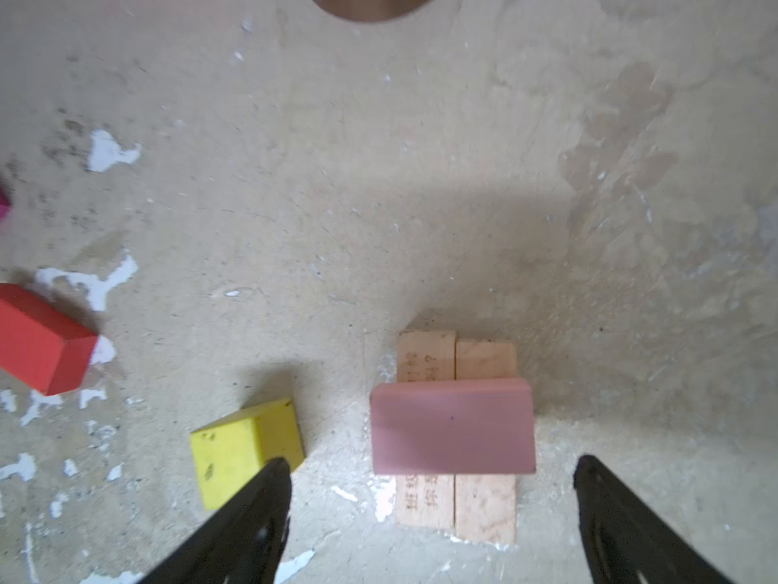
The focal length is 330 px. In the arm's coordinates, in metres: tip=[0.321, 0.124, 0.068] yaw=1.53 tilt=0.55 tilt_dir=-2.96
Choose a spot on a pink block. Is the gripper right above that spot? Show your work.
Pink block: at (451, 427)
Going straight down, the gripper lands at: (435, 443)
Gap right in the picture ≈ 0.006 m
Gap up in the picture ≈ 0.005 m
Picture right, in the arm's axes = (cos(yaw), sin(yaw)) = (cos(1.53), sin(1.53)) = (0.041, 0.999)
Picture up, in the arm's axes = (-sin(yaw), cos(yaw)) = (-0.999, 0.041)
Move = gap right × picture right + gap up × picture up = 0.006 × (0.041, 0.999) + 0.005 × (-0.999, 0.041) = (-0.005, 0.006) m
Goal = tip + move = (0.321, 0.124) + (-0.005, 0.006) = (0.316, 0.130) m
Length of the move = √((-0.005)² + 0.006²) = 0.008 m
Lined up (within 0.02 m)? 0.008 < 0.02, so yes
